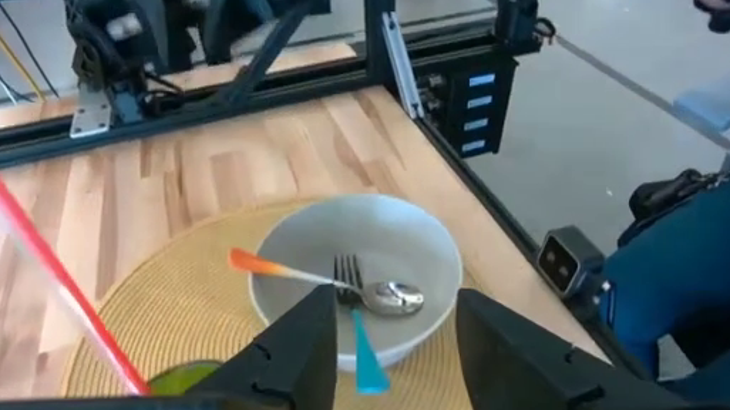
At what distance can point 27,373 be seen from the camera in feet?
1.262

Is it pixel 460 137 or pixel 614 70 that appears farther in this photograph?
pixel 614 70

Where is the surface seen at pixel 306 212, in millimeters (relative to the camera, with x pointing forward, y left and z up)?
(432, 55, -8)

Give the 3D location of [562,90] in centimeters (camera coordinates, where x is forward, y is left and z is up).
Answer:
(248.6, -105.0, 60.8)

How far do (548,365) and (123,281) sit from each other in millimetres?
470

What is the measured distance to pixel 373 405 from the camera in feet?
1.129

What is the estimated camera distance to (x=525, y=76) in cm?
261.3

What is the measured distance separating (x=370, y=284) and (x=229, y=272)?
0.456 ft

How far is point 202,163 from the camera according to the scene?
0.620m

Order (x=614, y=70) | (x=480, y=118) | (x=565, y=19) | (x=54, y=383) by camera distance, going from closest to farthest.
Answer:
(x=54, y=383) → (x=480, y=118) → (x=614, y=70) → (x=565, y=19)

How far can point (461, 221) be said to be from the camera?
51.6cm

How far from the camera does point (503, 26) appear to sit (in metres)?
0.823

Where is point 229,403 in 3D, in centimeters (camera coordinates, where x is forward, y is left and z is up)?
(4.0, 1.2, -1.8)

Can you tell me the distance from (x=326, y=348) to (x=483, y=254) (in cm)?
41.2

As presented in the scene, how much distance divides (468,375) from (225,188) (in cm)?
52.3

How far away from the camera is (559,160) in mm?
2060

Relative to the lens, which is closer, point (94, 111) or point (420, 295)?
point (420, 295)

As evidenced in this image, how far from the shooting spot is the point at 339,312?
40.1 centimetres

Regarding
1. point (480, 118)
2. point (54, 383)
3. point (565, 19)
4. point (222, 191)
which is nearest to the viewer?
point (54, 383)

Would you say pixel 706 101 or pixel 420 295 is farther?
pixel 706 101

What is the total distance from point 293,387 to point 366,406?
1.022ft

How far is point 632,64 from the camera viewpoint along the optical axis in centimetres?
264.7

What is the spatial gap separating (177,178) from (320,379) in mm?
568
